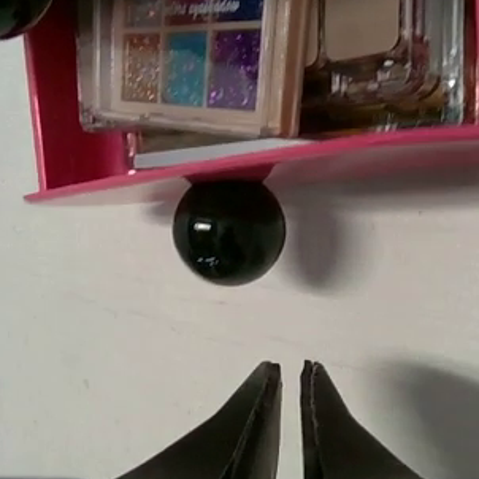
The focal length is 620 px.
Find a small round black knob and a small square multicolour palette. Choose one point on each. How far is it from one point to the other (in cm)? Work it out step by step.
Small round black knob: at (230, 221), depth ≈ 15.4 cm
Small square multicolour palette: at (192, 18), depth ≈ 14.8 cm
Offset in the image plane ≈ 4.9 cm
Depth offset = 15.4 - 14.8 = 0.6 cm
Total distance = √(offset in the image plane² + depth offset²) = √(4.9² + 0.6²) = 4.9 cm
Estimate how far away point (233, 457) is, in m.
0.089
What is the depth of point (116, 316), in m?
0.272
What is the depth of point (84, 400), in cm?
30.1
